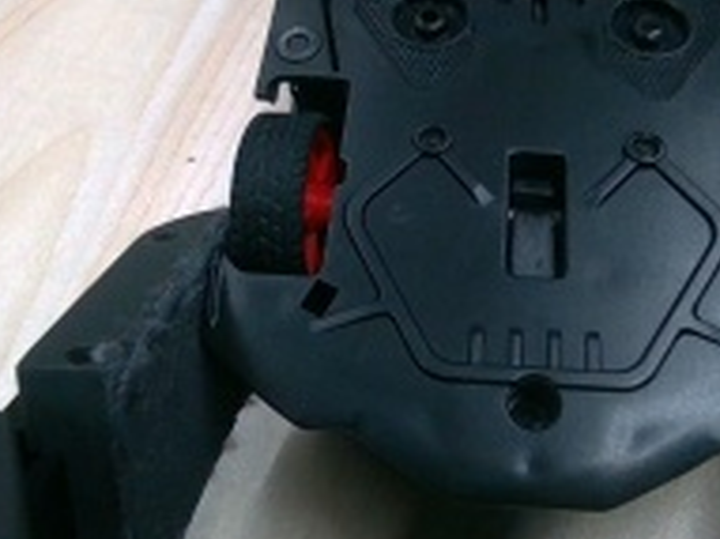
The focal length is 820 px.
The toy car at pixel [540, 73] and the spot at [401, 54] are 1.5 cm apart.
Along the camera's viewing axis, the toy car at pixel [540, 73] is 8.4 cm out.
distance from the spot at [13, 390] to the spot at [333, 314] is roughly 7.1 cm
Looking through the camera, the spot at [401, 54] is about 8.7 cm away.
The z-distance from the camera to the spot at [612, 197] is 7.7 cm.
